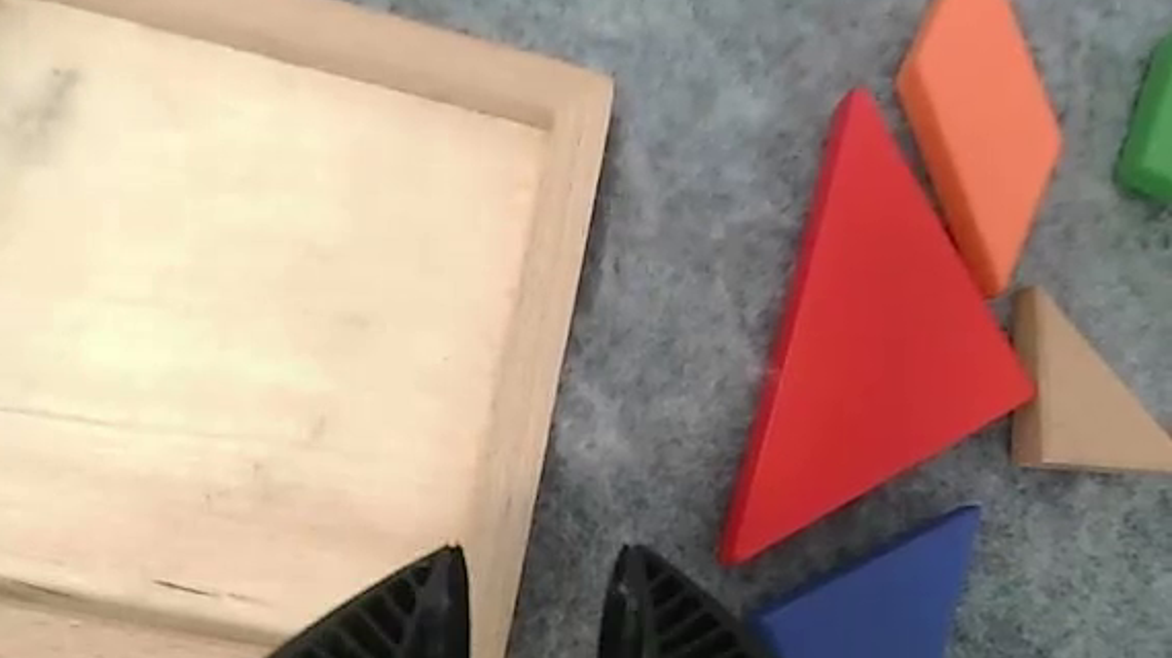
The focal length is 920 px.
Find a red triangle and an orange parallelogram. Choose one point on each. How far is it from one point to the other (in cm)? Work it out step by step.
Red triangle: pixel (874, 346), depth ~ 17.3 cm
Orange parallelogram: pixel (981, 114), depth ~ 18.6 cm
Gap in the image plane ~ 5.4 cm
Depth gap = 18.6 - 17.3 = 1.3 cm
Distance = sqrt(gap in the image plane**2 + depth gap**2) = sqrt(5.4**2 + 1.3**2) = 5.6 cm
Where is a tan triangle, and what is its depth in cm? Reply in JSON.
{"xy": [1074, 412], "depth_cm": 17.7}
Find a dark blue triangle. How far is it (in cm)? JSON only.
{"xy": [874, 626], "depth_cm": 16.5}
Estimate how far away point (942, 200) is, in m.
0.187
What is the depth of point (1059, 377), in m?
0.178
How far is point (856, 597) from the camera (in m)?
0.166
